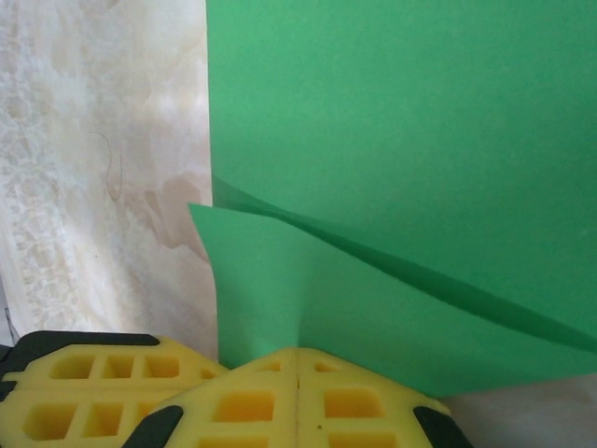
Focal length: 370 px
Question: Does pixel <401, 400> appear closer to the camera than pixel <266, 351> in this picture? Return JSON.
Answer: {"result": true}

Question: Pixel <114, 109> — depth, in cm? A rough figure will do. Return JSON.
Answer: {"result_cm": 14}

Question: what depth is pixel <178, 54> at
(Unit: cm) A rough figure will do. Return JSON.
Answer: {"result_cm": 10}

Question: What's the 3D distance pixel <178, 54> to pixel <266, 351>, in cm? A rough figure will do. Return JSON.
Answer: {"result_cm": 9}

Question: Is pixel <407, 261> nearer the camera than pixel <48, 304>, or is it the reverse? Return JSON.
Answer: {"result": "pixel <407, 261>"}

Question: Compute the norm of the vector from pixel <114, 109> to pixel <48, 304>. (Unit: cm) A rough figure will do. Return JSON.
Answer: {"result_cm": 25}

